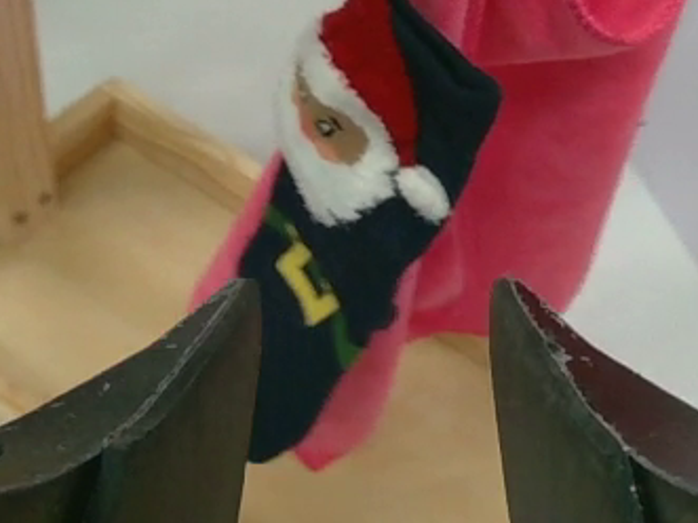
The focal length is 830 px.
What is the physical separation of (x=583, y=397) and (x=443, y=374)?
0.51 m

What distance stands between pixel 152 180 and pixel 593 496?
0.59 metres

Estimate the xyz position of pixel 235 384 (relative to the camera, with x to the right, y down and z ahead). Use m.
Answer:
(-0.016, 0.018, 0.123)

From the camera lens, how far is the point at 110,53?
2.338 ft

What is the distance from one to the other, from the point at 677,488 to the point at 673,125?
0.71 m

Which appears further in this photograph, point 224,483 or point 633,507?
point 224,483

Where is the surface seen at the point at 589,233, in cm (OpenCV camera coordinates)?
(11.0, -1.3, 37.2)

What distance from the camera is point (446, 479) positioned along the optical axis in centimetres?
55.3

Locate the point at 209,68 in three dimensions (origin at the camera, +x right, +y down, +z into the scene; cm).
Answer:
(-12.2, -17.1, 72.5)

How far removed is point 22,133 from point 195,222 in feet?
0.45

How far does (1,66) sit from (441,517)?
387 millimetres

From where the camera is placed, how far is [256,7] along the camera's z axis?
30.83 inches

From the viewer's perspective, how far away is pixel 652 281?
0.69 m

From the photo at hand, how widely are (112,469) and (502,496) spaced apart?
1.687 feet

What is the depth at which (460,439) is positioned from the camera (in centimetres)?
57.1

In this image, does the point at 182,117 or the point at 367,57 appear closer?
the point at 367,57

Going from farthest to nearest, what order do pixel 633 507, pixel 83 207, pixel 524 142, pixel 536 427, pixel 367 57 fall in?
pixel 83 207 → pixel 524 142 → pixel 367 57 → pixel 536 427 → pixel 633 507

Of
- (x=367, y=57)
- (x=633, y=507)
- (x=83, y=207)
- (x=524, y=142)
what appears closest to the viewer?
(x=633, y=507)

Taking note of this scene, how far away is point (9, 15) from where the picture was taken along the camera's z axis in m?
0.47

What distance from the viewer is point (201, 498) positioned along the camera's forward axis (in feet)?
0.34

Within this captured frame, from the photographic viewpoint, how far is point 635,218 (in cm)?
72.8

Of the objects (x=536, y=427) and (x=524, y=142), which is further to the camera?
(x=524, y=142)

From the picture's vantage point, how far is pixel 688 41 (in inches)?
26.25
